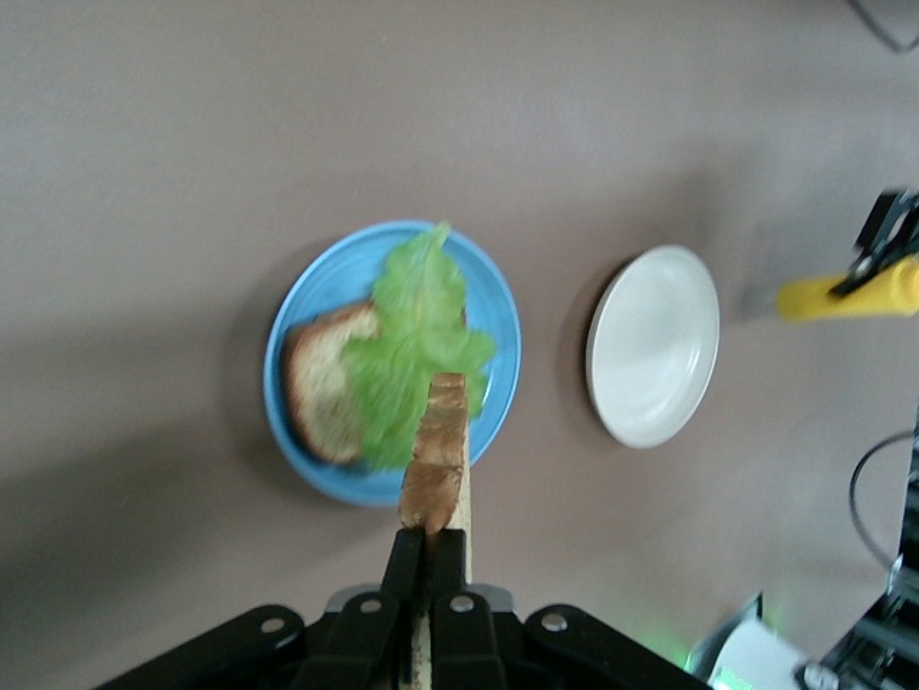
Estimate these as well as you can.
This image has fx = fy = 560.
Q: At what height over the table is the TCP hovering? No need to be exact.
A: 24 centimeters
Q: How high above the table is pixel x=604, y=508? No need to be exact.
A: 0 centimeters
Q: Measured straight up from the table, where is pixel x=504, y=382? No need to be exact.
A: 2 centimeters
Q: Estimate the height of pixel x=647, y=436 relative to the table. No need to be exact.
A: 2 centimeters
